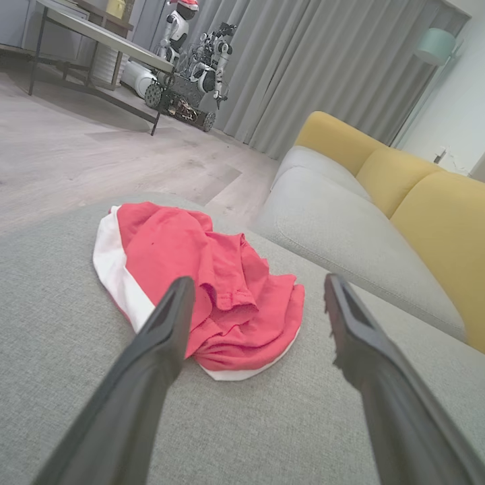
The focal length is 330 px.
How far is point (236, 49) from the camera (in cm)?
348.0
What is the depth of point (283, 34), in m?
3.38
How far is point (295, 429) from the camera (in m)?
0.25
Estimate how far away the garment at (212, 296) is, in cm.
32.4
